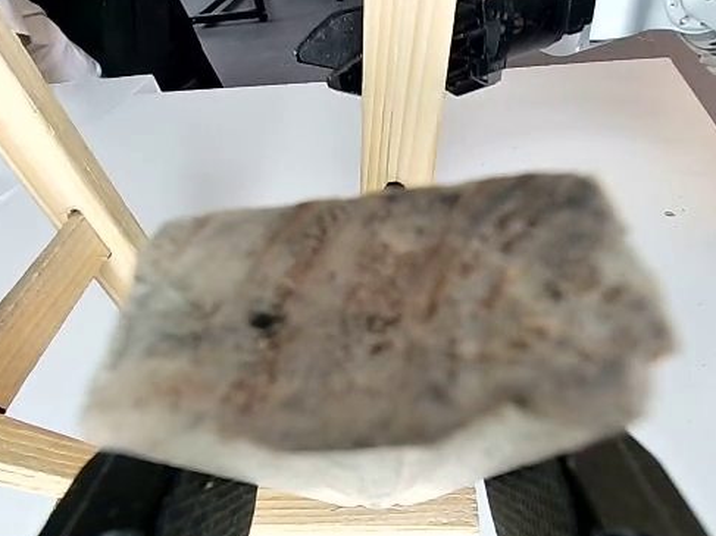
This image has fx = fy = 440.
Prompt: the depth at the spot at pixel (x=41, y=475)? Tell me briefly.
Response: Close to 0.154 m.

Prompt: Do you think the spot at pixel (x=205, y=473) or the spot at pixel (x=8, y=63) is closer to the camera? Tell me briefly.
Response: Should be the spot at pixel (x=205, y=473).

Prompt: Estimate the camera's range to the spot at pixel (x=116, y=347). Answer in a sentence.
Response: I'd estimate 0.062 m.

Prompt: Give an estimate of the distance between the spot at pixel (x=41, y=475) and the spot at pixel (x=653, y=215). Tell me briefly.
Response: Roughly 0.439 m.

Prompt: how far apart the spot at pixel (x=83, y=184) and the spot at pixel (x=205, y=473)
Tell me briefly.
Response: Around 0.180 m, point to point.

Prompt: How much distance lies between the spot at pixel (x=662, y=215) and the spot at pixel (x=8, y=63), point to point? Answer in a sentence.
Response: I'd say 0.432 m.

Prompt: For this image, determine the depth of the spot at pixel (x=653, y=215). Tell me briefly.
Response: Estimated at 0.378 m.

